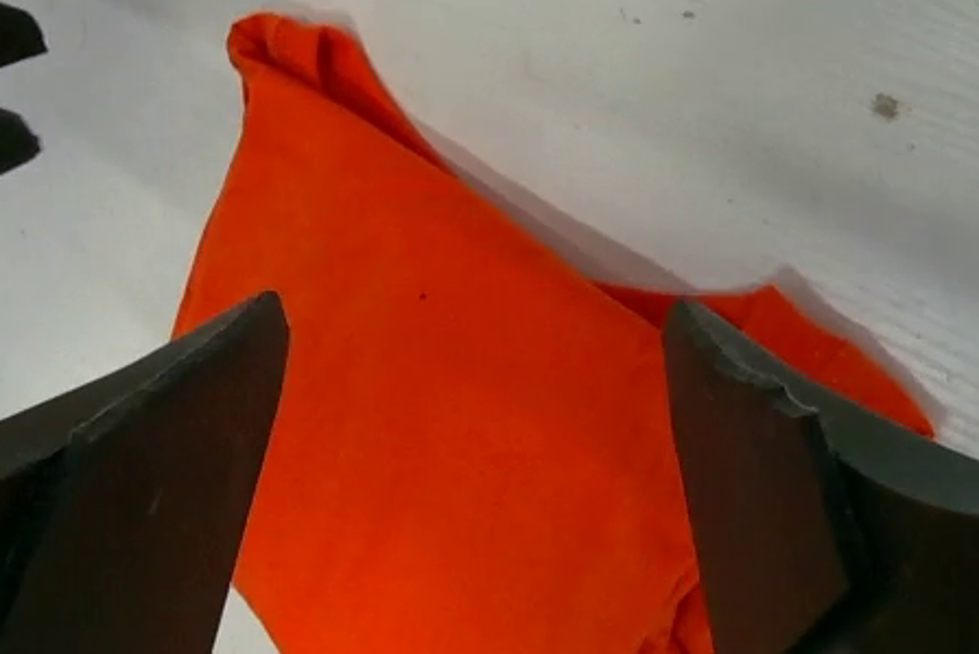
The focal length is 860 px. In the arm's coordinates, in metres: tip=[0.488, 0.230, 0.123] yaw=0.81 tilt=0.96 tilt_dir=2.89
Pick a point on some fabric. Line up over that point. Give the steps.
Fabric: pixel (468, 558)
Where the gripper would land: (701, 254)
Gap right in the picture ≈ -0.062 m
Gap up in the picture ≈ -0.096 m
Picture right, in the arm's axes = (cos(yaw), sin(yaw)) = (cos(0.81), sin(0.81)) = (0.689, 0.724)
Picture up, in the arm's axes = (-sin(yaw), cos(yaw)) = (-0.724, 0.689)
Move = gap right × picture right + gap up × picture up = -0.062 × (0.689, 0.724) + (-0.096) × (-0.724, 0.689) = (0.027, -0.111) m
New position = tip + move = (0.488, 0.230) + (0.027, -0.111) = (0.515, 0.119) m
Length of the move = √(0.027² + (-0.111)²) = 0.114 m
Lined up before the move (within 0.02 m)? 0.114 ≥ 0.02, so no
